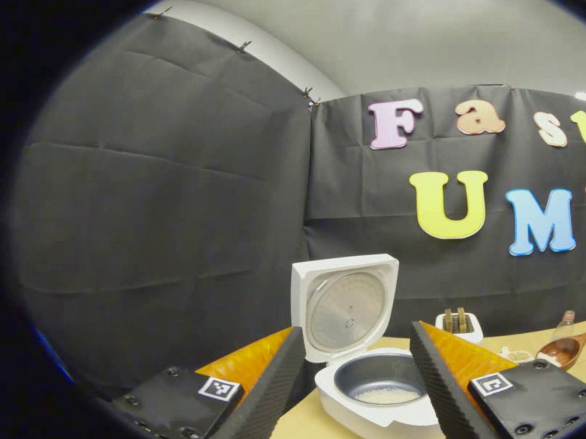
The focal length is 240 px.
The distance between the camera and point (458,80) comes out to 5.9 ft.
The 3D distance between point (346,113) and point (458,80) comes to 6.9 ft.
The z-distance from the camera to point (383,260) is 1.5 ft.
The z-distance from the camera to point (327,95) is 8.6 ft.
